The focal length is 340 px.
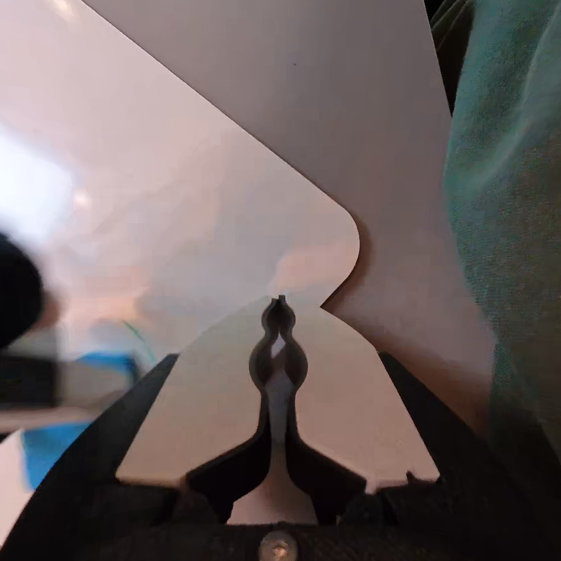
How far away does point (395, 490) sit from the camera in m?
0.058

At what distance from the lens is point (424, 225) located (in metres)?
0.144

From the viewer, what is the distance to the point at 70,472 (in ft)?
0.197

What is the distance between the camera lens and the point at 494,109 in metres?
0.131

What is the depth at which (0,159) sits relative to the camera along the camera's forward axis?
0.203 m

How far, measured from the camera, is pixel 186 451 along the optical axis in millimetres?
65

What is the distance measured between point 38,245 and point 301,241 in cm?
14.3

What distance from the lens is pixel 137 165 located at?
181 millimetres

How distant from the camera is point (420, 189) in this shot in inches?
5.81

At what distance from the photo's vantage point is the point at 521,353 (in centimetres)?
10.9

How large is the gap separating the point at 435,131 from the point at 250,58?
9.6cm

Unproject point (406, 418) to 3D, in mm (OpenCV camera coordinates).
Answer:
(29, 32, 73)

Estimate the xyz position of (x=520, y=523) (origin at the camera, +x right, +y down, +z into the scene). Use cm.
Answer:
(4.1, 4.2, 5.2)

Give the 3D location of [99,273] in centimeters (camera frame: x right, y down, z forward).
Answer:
(-9.2, -0.2, 17.3)
